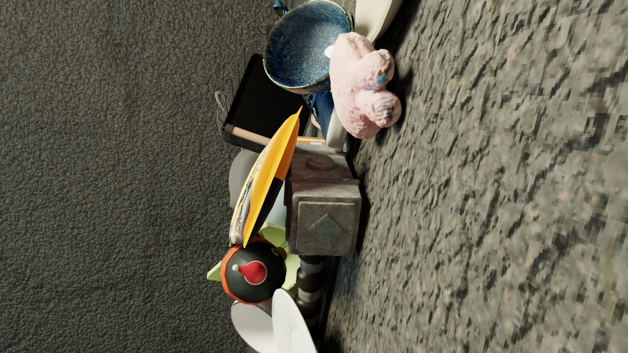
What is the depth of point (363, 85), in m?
0.413
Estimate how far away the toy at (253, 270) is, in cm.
64.2
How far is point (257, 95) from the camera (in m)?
0.808
